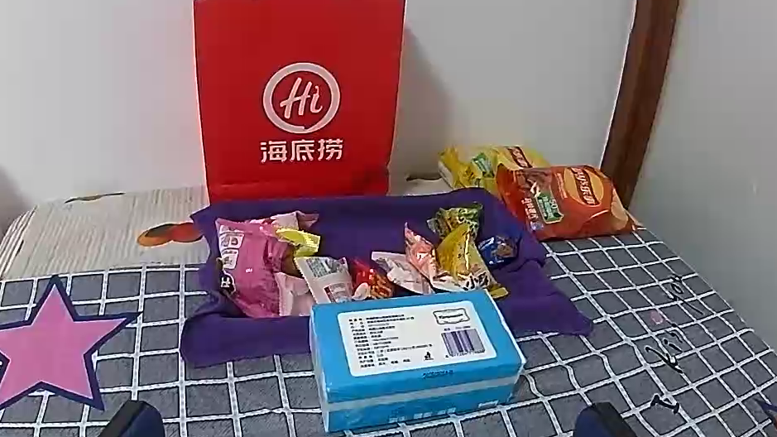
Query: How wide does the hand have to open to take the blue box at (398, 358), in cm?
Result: 9.9 cm wide.
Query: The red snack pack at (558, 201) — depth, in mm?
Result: Maybe 616 mm.
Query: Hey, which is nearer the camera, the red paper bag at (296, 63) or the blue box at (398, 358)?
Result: The blue box is closest.
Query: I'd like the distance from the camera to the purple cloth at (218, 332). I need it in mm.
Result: 414 mm from the camera.
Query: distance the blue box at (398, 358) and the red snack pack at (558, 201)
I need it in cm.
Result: That's roughly 36.3 cm.
